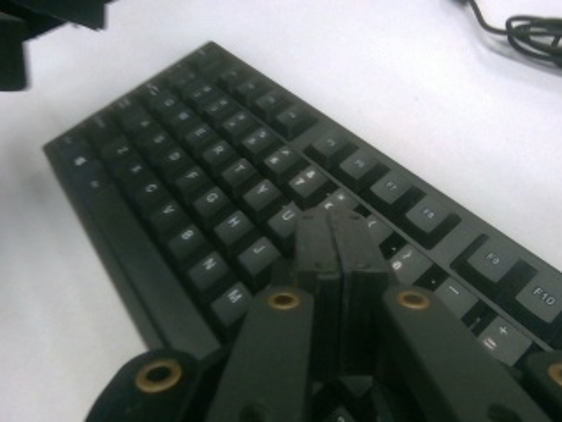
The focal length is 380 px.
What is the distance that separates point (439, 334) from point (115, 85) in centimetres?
29.0

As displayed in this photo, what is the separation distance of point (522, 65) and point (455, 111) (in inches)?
2.17

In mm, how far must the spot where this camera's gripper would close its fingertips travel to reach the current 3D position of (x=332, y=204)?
49

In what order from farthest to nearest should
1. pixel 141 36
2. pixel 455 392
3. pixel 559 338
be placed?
pixel 141 36, pixel 559 338, pixel 455 392

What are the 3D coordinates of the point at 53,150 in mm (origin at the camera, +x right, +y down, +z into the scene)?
(-133, -35, 227)

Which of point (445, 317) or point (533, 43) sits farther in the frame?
point (533, 43)

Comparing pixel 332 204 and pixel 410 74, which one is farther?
pixel 410 74

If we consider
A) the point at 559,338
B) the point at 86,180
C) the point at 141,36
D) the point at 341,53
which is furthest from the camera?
the point at 141,36

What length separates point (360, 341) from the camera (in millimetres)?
77

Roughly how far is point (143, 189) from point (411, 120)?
0.15 m

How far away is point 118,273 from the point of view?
6.65 inches

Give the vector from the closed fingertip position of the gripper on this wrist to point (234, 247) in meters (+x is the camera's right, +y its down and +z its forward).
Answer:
(-0.031, 0.008, 0.047)

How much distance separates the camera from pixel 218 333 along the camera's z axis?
5.55 inches

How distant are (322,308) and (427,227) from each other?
8.3 centimetres

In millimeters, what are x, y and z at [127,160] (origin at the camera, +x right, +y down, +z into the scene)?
(-81, -26, 203)

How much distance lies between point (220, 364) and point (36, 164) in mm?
242

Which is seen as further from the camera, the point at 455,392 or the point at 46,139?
the point at 46,139

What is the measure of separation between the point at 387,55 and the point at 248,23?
0.389ft

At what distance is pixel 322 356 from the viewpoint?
7.7 centimetres

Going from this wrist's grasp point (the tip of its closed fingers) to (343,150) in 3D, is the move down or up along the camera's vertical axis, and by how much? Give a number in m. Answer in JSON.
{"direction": "up", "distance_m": 0.035}

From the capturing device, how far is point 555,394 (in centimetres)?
5.0

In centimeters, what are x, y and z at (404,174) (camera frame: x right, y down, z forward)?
(5.3, -1.5, 16.1)

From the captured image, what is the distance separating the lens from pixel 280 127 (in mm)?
194

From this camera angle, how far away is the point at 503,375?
0.05 metres

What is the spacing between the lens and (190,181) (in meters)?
0.18

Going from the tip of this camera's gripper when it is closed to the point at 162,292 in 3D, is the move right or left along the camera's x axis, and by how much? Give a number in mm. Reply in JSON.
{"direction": "left", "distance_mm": 60}

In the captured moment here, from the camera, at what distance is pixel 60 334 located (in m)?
0.17
